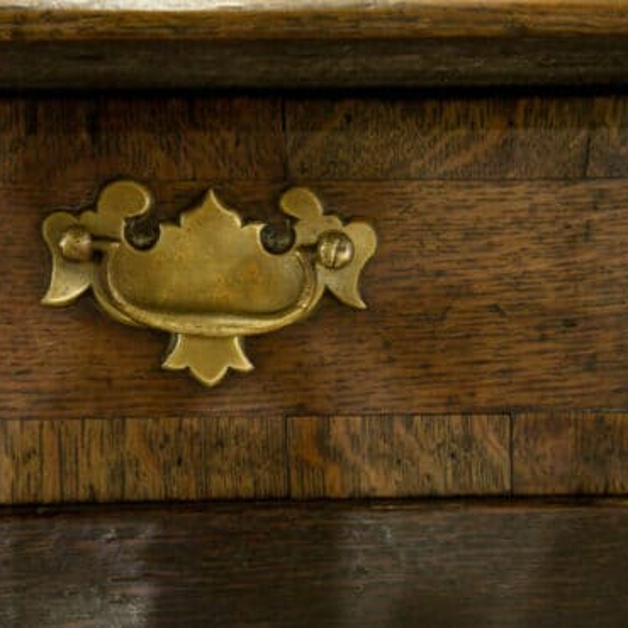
Prompt: How long is the brass hardware please (metres)?
Response: Approximately 0.088 m

Prompt: Find the depth of the brass hardware. (in metres)
Response: Approximately 0.412 m

